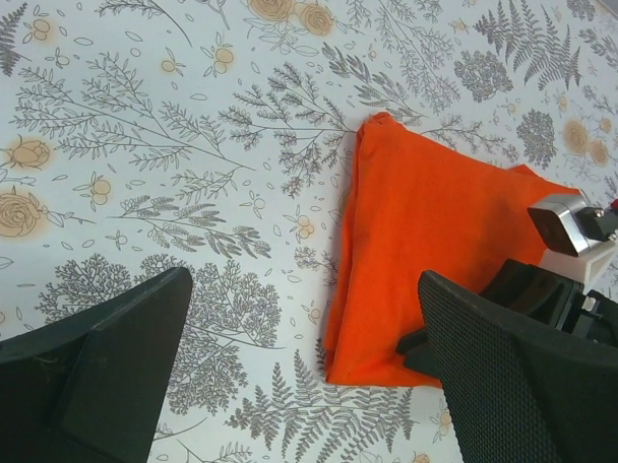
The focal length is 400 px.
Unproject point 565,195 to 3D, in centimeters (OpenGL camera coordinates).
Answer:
(18.8, 2.7, -29.1)

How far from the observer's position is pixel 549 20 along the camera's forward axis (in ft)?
1.434

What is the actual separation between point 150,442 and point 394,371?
0.737 feet

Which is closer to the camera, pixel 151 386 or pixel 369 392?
pixel 151 386

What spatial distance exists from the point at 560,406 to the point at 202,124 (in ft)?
0.888

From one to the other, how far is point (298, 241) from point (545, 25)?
37.7cm

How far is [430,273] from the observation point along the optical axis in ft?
0.458

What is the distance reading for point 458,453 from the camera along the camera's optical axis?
349 millimetres

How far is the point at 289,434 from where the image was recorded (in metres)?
0.292

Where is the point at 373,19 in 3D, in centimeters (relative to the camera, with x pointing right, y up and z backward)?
(5.7, 18.7, -34.9)

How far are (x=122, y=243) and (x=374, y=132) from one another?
0.200m

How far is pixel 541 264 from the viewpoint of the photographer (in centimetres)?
30.8

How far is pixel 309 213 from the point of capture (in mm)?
311

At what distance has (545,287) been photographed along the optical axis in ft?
0.899

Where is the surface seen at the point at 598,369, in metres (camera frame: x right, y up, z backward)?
(0.044, -0.021, -0.060)

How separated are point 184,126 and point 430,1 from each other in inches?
10.48

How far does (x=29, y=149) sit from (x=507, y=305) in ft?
1.149

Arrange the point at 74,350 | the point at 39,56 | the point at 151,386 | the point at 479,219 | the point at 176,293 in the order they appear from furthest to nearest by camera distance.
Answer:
the point at 479,219, the point at 39,56, the point at 176,293, the point at 151,386, the point at 74,350

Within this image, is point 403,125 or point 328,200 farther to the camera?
point 403,125

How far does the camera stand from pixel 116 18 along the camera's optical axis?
0.269m

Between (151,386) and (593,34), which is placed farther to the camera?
(593,34)

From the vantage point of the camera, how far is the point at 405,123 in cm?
35.3

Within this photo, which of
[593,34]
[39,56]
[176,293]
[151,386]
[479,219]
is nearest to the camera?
[151,386]
